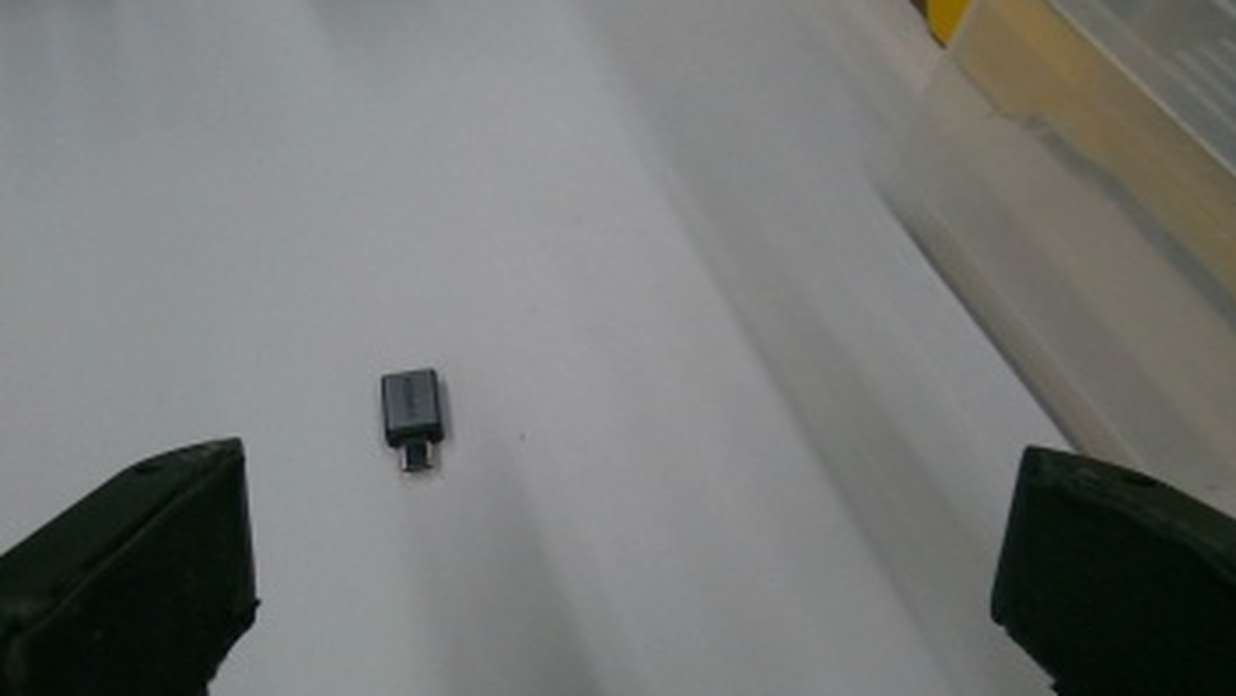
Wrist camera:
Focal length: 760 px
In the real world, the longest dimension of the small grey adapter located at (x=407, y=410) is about 2.7 centimetres.
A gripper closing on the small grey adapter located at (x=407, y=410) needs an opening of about 1.5 centimetres.
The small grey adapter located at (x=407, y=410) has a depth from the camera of 19.3 centimetres.
